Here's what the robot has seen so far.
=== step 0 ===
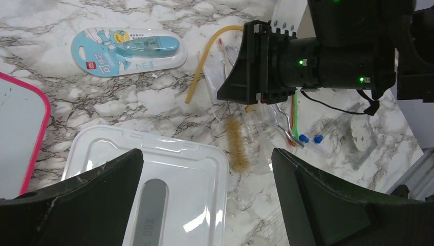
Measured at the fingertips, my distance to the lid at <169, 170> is 174 millimeters.
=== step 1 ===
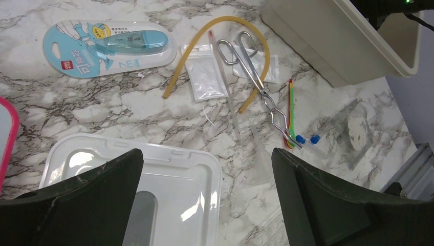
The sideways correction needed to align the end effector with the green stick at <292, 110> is 151 millimeters to the right.
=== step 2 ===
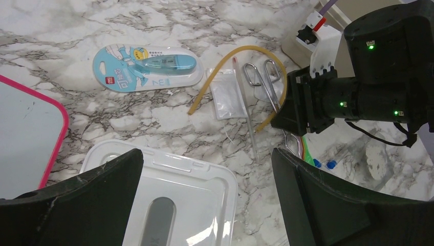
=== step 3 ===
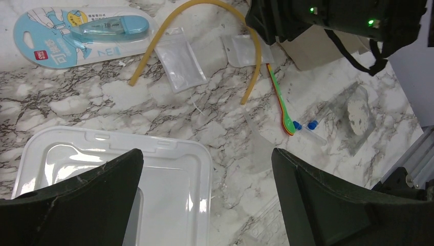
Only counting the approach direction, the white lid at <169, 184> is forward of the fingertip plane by 43 millimeters.
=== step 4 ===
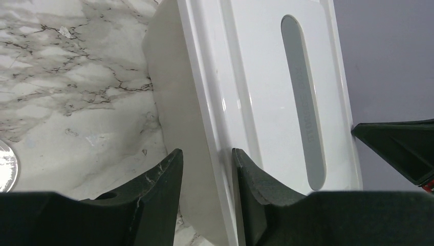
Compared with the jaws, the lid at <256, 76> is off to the right.
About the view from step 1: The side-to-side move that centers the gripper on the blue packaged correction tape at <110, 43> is 134 millimeters to the left.
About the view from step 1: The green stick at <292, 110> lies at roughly 428 millimeters from the camera.
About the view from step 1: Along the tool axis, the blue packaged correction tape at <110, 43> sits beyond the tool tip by 188 millimeters.
